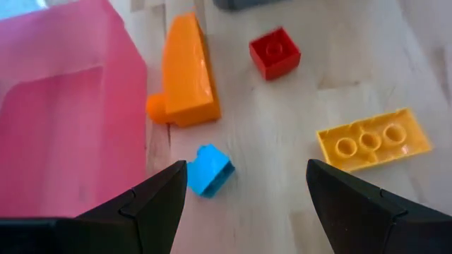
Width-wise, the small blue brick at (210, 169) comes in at 0.032 m.
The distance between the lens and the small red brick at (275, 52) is 0.188 m.
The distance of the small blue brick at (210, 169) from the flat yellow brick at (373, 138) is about 0.112 m.
